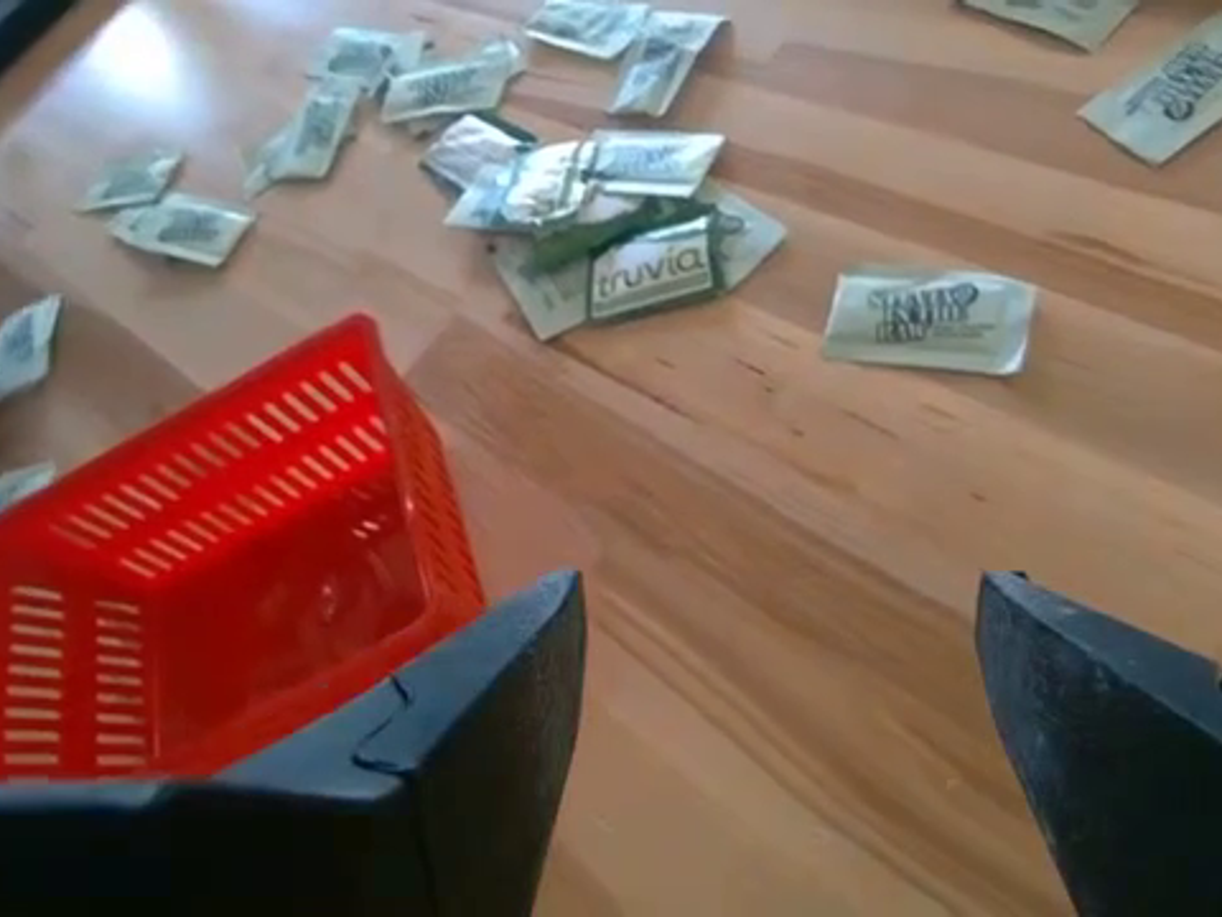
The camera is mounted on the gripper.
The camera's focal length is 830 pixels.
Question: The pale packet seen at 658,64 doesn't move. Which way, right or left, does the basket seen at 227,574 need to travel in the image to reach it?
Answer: right

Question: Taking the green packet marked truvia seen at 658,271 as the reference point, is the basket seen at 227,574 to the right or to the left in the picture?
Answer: left

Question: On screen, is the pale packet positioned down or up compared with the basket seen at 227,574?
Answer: up

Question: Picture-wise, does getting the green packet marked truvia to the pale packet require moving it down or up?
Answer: up

